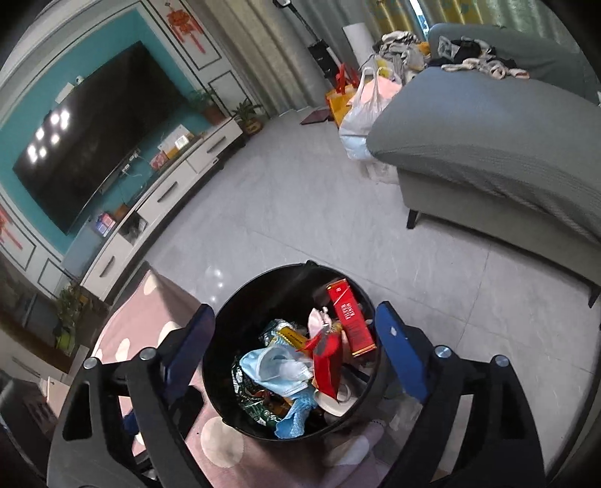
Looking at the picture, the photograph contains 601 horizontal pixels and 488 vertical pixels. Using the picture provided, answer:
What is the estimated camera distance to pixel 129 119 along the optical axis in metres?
1.389

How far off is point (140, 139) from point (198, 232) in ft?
3.686

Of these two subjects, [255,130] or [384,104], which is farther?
[255,130]

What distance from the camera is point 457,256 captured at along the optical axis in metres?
0.580

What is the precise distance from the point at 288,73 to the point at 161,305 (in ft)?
7.291

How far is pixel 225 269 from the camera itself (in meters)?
1.047

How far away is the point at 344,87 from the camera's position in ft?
2.988

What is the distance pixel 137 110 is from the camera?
1406 mm

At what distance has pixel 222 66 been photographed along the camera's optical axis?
5.864 feet

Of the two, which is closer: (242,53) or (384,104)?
(384,104)

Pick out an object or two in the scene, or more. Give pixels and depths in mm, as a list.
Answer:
- red carton [349,319]: 212 mm

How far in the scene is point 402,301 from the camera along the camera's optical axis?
1.948 ft

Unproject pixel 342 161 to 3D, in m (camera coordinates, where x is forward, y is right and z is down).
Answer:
(1.149, 0.232, -0.434)

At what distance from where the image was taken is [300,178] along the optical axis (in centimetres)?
122.8

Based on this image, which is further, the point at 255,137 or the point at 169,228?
the point at 255,137

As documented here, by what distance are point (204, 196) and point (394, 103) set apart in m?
1.587

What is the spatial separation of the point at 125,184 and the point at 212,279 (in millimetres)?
1403

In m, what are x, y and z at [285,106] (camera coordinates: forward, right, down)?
(2.162, -0.130, -1.477)
